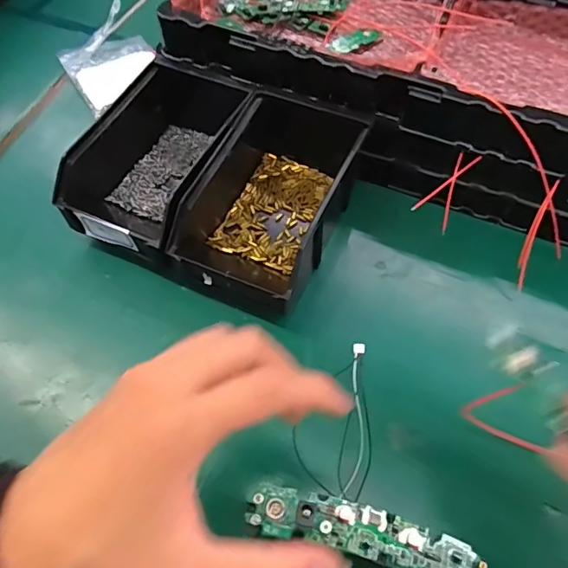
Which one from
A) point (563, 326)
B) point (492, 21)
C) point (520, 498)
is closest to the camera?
point (520, 498)

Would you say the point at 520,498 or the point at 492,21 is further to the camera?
the point at 492,21

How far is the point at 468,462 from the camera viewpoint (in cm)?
33.4

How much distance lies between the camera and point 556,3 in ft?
1.411

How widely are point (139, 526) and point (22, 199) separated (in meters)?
0.371

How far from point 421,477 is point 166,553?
208 mm

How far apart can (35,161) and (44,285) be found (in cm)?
14.1

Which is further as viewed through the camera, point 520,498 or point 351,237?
point 351,237

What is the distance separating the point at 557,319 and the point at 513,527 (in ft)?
0.564

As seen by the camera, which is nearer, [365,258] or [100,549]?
[100,549]

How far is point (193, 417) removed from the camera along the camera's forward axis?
19.3cm

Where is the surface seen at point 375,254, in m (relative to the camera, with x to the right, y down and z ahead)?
(0.080, -0.025, 0.425)

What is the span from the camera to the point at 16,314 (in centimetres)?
39.7

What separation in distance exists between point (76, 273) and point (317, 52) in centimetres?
27.2

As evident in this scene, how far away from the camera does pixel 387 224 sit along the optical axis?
446mm

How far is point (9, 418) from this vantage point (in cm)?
34.9

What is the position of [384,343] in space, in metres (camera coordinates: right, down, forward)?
(0.076, 0.045, 0.368)

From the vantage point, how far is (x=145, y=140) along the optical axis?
0.466m

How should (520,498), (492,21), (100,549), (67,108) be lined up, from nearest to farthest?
(100,549) → (520,498) → (492,21) → (67,108)

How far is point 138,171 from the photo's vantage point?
0.460m

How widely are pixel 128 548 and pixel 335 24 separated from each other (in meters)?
0.445

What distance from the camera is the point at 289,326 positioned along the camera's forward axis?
38.4cm

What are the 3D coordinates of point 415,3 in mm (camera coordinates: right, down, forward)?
(127, -271, 470)
